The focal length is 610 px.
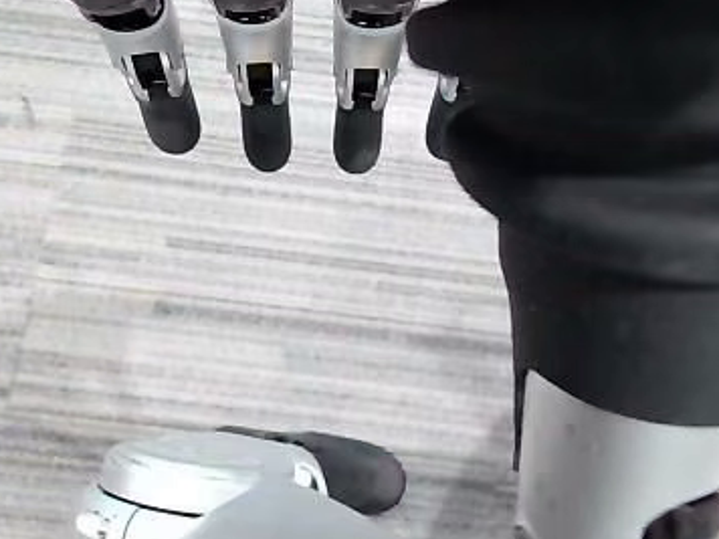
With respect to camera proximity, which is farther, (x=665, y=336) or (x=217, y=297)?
(x=217, y=297)

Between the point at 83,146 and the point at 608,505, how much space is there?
0.630 metres

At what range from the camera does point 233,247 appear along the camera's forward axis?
0.589m

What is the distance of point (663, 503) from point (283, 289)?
0.521 m

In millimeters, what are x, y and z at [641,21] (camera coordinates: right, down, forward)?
(22, -19, 51)

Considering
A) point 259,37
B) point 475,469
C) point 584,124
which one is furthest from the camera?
point 475,469

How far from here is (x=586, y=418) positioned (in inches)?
2.77

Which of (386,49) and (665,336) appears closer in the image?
(665,336)

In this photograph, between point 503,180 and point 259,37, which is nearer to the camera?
point 503,180

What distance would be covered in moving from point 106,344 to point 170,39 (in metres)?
0.460

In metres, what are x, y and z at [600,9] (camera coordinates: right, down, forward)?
(0.019, -0.021, 0.052)

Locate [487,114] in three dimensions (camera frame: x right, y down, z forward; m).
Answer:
(0.013, -0.016, 0.067)

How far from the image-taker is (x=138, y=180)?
60.0 centimetres

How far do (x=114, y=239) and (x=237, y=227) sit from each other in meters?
0.118

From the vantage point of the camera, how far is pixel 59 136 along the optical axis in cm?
60.6

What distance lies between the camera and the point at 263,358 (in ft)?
1.838

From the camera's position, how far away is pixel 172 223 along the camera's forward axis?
1.938 ft

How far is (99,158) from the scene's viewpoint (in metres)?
0.603

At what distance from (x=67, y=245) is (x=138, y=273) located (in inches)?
2.89

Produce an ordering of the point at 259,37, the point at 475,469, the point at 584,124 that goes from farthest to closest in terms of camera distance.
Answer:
the point at 475,469, the point at 259,37, the point at 584,124

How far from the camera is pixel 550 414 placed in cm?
7.4

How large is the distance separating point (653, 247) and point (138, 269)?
0.568 meters

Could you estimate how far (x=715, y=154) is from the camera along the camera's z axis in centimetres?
5.5
